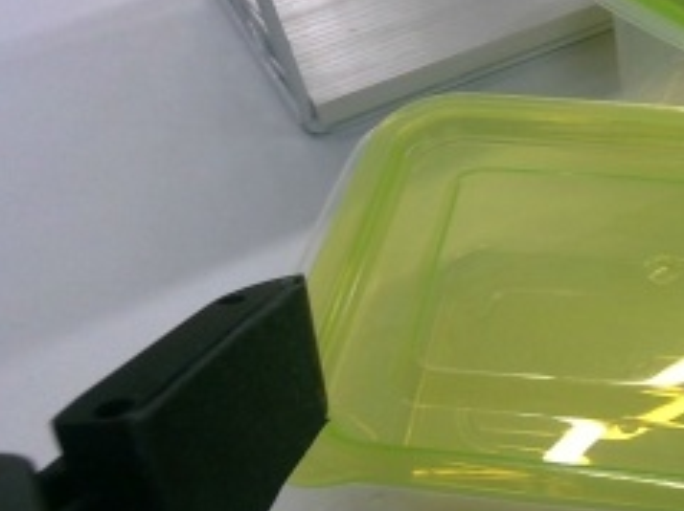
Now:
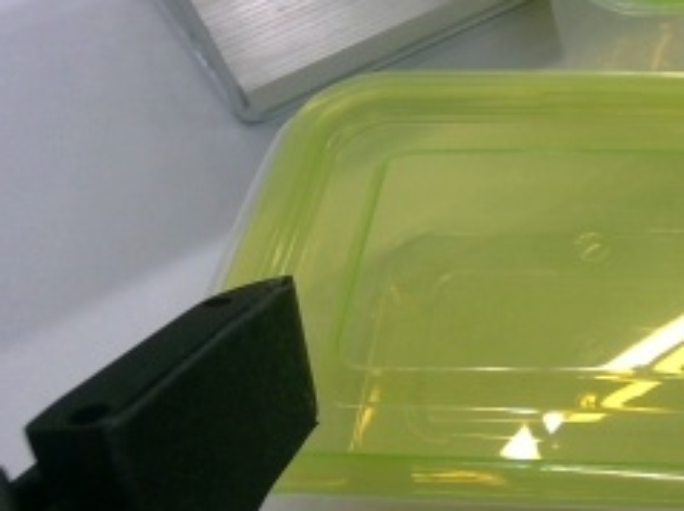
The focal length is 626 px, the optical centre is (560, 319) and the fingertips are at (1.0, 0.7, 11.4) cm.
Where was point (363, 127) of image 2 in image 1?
[437, 144]
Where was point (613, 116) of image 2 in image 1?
[681, 147]
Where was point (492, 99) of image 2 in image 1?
[561, 124]
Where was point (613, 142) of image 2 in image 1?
[677, 171]
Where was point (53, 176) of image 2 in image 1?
[123, 174]
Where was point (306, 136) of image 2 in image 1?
[386, 146]
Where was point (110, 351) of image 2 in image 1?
[135, 346]
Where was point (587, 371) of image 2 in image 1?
[632, 385]
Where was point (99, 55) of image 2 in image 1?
[173, 64]
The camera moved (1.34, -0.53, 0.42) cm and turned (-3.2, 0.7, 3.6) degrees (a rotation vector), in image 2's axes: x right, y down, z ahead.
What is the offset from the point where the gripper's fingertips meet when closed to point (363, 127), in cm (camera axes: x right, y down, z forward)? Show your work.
Match in image 1: (437, 144)
Lens distortion: small
With the camera's turn undone = (437, 144) rotated by (3.2, -0.7, -3.6) degrees = (415, 114)
Shift in x = 415 - 363 = 52 px
Pixels from centre = 415 - 560 = -145 px
Depth = (focal length * move right - pixels from centre * move ahead) / shift = (626 * 1.34 - (-145) * 0.42) / 52 = (838.84 - (-60.9)) / 52 = 899.74 / 52 = 17.3 cm
Right of the camera = (x - centre x) * depth / focal length = (363 - 560) * 17.3 / 626 = -5.4 cm
Down from the camera = (y - centre y) * depth / focal length = (127 - 319) * 17.3 / 626 = -5.3 cm
From the fingertips = (right, down, depth) - fingertips = (-5.4, -5.3, 17.3) - (1.0, 0.7, 11.4) = (-6.4, -6.0, 5.9) cm
Between the fingers? no
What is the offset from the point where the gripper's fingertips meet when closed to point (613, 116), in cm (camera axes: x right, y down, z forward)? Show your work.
Match in image 1: (681, 147)
Lens distortion: small
With the camera's turn undone = (681, 147) rotated by (3.2, -0.7, -3.6) degrees = (663, 102)
Shift in x = 663 - 613 = 50 px
Pixels from centre = 663 - 560 = 103 px
Depth = (focal length * move right - pixels from centre * move ahead) / shift = (626 * 1.34 - 103 * 0.42) / 50 = (838.84 - 43.26) / 50 = 795.58 / 50 = 15.9 cm
Right of the camera = (x - centre x) * depth / focal length = (613 - 560) * 15.9 / 626 = 1.3 cm
Down from the camera = (y - centre y) * depth / focal length = (116 - 319) * 15.9 / 626 = -5.2 cm
From the fingertips = (right, down, depth) - fingertips = (1.3, -5.2, 15.9) - (1.0, 0.7, 11.4) = (0.3, -5.9, 4.5) cm
Between the fingers? no
